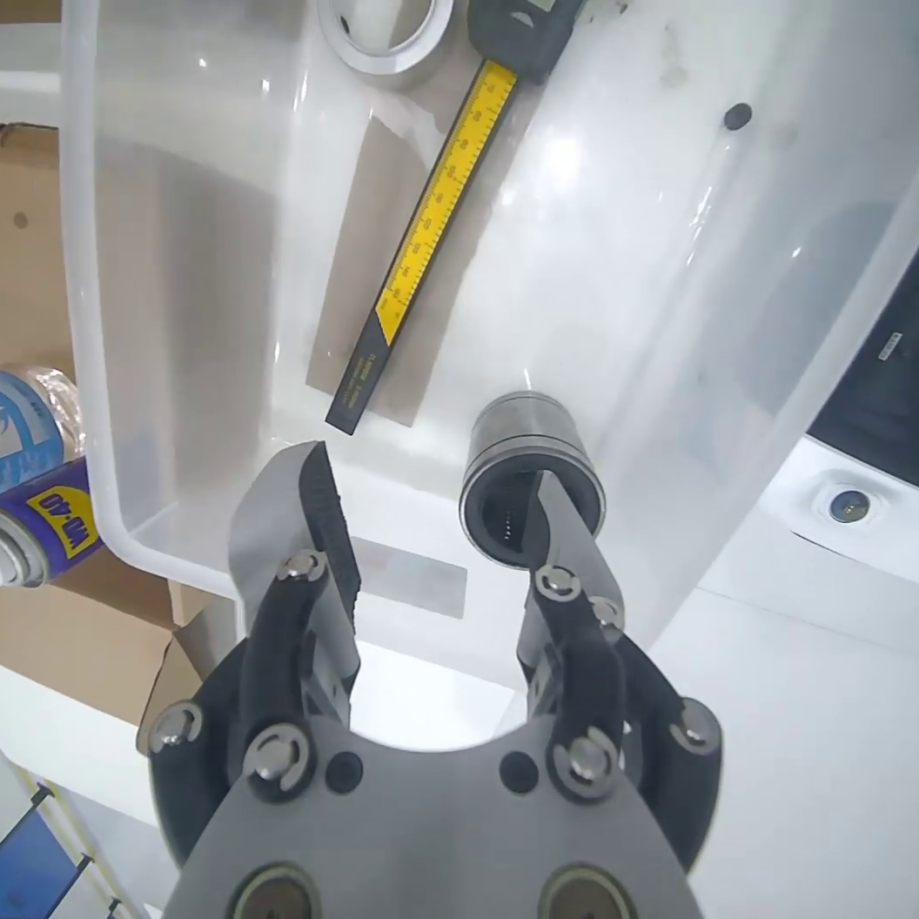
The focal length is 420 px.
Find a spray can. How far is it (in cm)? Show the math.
Location: (39, 531)
Edges: (3, 493), (46, 584)
Size in the image = sqrt((46 - 3)**2 + (584 - 493)**2) = 101 px
Real size ~ 4.3 cm
Distance from the camera = focal length * real size / size in the image = 420 * 4.3 / 101 = 17.9 cm
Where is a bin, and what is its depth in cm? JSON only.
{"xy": [79, 260], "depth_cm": 10.7}
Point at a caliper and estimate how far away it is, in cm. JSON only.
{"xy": [441, 200], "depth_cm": 16.2}
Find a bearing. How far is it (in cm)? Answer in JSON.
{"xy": [520, 435], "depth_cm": 14.8}
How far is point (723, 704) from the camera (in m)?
1.172
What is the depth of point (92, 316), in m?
0.114
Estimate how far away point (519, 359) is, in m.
0.192
